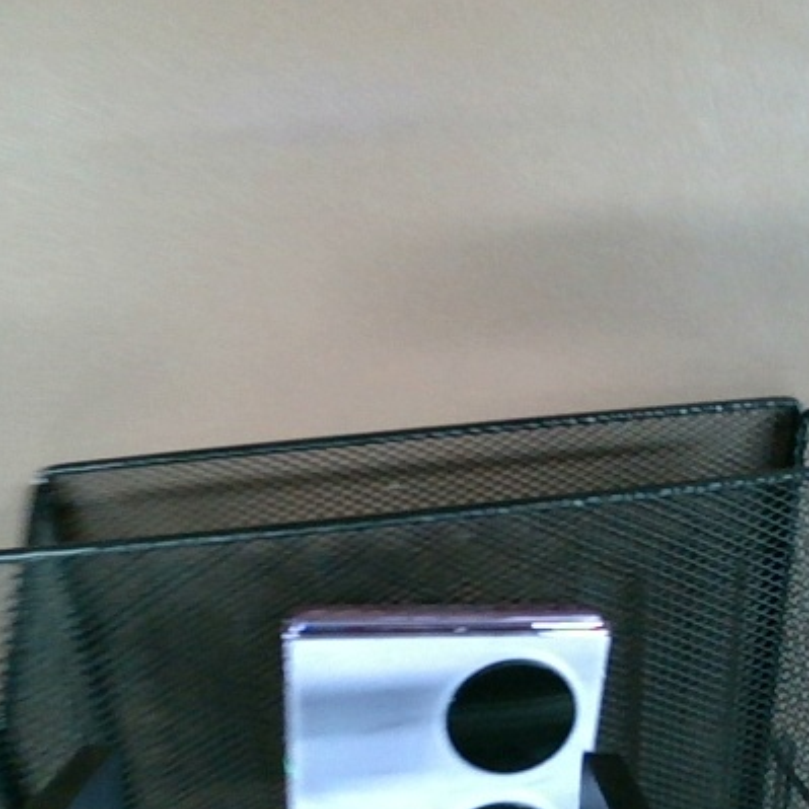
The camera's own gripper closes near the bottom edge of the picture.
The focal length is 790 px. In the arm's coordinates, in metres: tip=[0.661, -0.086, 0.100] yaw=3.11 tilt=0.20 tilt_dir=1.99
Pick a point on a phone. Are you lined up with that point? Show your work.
Phone: pixel (438, 724)
Where the gripper would land: (355, 723)
Offset right in the picture ≈ 0.019 m
Offset up in the picture ≈ 0.000 m
Picture right, in the arm's axes = (cos(yaw), sin(yaw)) = (cos(3.11), sin(3.11)) = (-1.000, 0.032)
Picture up, in the arm's axes = (-sin(yaw), cos(yaw)) = (-0.032, -1.000)
Move = offset right × picture right + offset up × picture up = 0.019 × (-1.000, 0.032) + 0.000 × (-0.032, -1.000) = (-0.019, 0.001) m
Target = tip + move = (0.661, -0.086) + (-0.019, 0.001) = (0.642, -0.085) m
Length of the move = √((-0.019)² + 0.001²) = 0.019 m
Lined up (within 0.02 m)? 0.019 < 0.02, so yes
